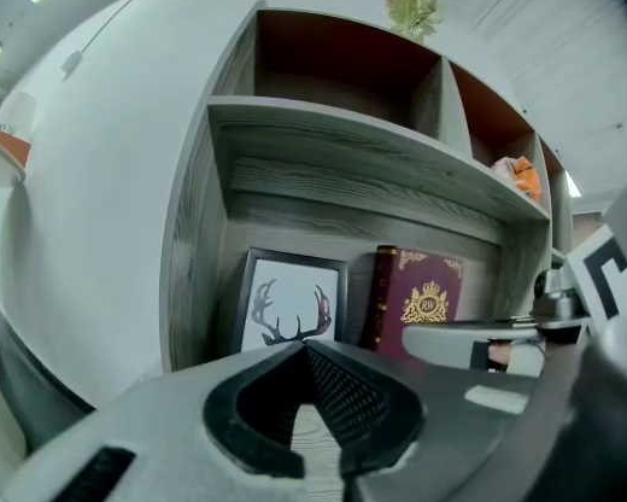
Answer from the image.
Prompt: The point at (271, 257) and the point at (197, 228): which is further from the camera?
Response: point at (271, 257)

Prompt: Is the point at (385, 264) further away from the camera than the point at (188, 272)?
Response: Yes.

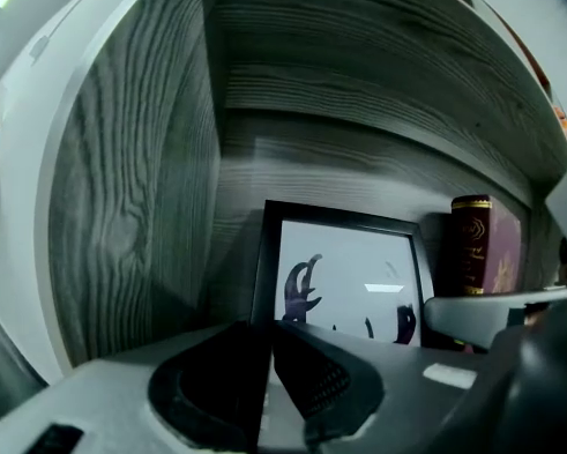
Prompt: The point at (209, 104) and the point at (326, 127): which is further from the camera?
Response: point at (326, 127)

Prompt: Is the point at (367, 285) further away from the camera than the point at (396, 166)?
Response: No.

